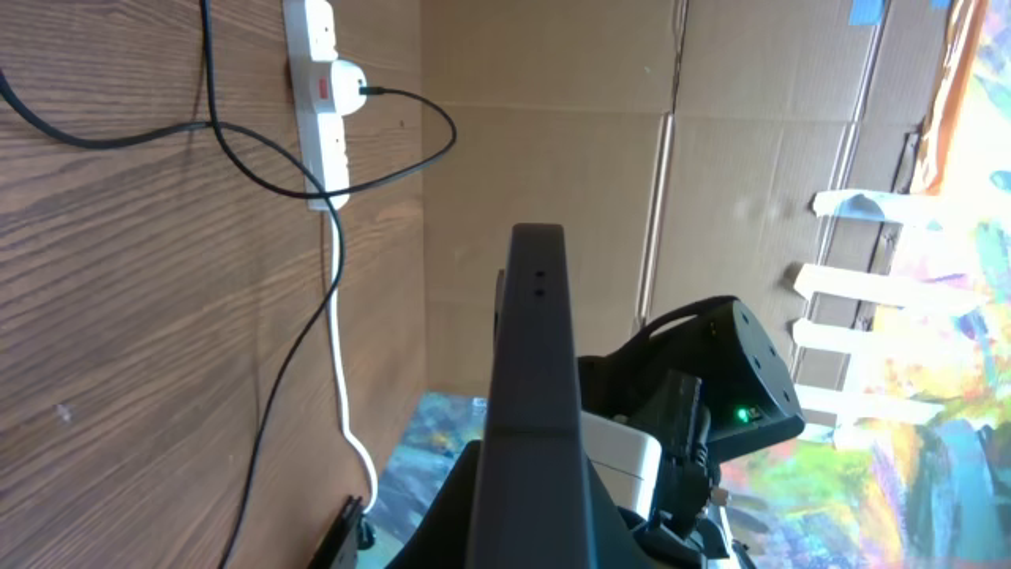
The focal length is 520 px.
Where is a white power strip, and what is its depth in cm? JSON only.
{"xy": [327, 78], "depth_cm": 48.5}
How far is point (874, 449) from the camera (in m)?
1.020
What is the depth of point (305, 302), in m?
0.559
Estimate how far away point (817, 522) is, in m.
1.088
